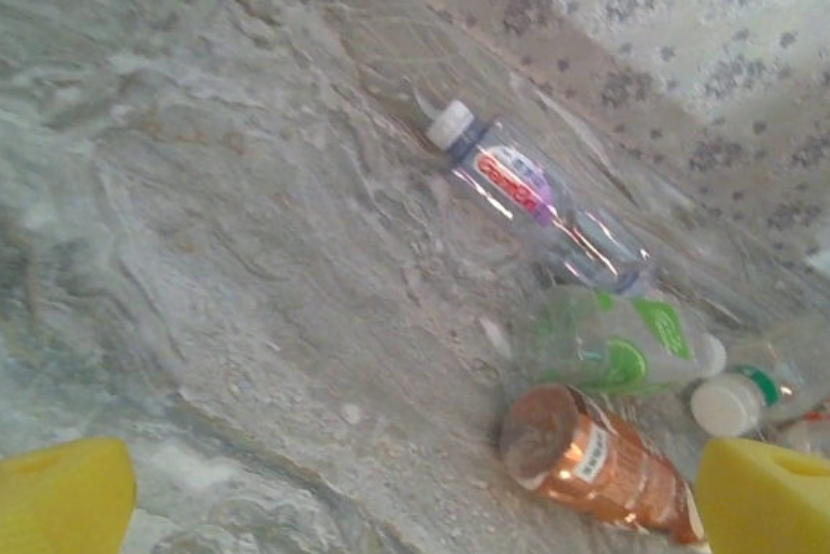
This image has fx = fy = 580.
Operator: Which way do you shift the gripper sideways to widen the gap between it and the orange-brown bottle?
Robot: Left
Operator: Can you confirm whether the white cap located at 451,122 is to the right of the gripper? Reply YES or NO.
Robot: YES
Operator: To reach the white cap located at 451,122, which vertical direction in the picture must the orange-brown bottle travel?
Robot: Up
